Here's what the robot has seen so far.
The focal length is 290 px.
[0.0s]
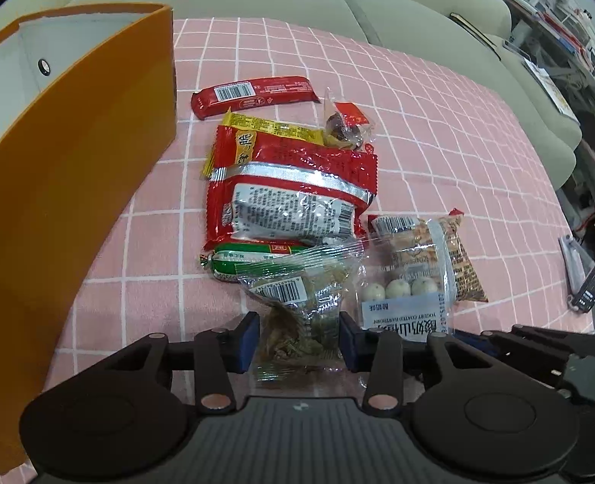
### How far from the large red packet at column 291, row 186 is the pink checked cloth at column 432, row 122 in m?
About 0.247m, straight-line.

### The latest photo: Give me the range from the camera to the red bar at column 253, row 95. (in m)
That's 0.228m.

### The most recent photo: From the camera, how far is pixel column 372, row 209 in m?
Maybe 0.224m.

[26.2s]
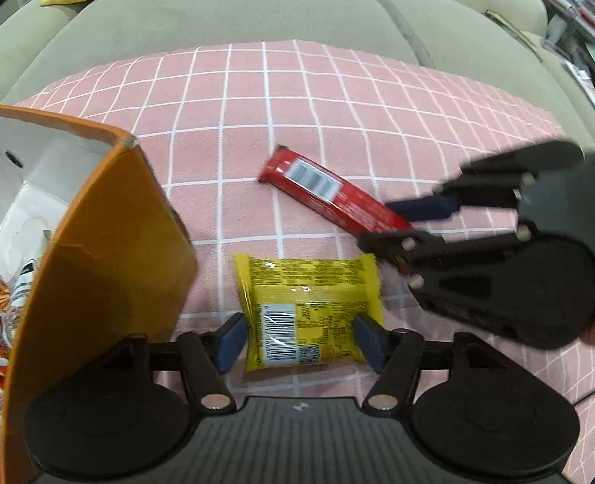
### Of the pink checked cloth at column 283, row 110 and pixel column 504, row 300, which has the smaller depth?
I'd say pixel column 504, row 300.

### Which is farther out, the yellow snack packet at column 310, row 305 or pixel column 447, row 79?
Pixel column 447, row 79, it's more distant.

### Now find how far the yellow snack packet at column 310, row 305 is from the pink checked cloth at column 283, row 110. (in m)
Best guess: 0.150m.

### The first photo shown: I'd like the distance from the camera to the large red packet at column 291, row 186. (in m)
Somewhere near 0.176m.

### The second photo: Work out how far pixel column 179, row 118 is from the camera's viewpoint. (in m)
Pixel column 179, row 118 sits about 0.189m away.

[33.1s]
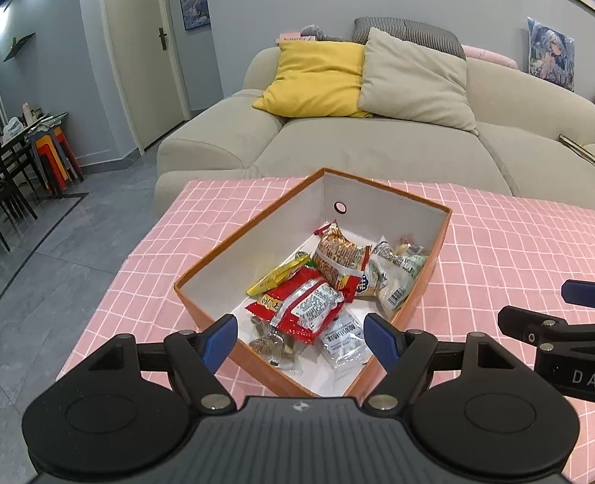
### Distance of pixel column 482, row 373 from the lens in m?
The depth is 0.061m.

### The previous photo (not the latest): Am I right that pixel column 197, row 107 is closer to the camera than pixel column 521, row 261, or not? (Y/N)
N

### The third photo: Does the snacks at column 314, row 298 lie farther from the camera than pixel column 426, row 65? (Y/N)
N

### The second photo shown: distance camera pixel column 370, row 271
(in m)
It's 0.152m away.

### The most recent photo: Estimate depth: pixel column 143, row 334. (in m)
That's 0.357m.

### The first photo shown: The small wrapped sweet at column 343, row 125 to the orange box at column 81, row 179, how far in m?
About 0.179m, straight-line.

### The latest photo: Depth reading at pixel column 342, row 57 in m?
I'd say 0.917m.

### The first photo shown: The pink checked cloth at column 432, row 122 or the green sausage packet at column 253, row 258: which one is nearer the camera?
The green sausage packet sits closer.

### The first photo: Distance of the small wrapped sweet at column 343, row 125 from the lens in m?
The small wrapped sweet at column 343, row 125 sits about 0.202m away.

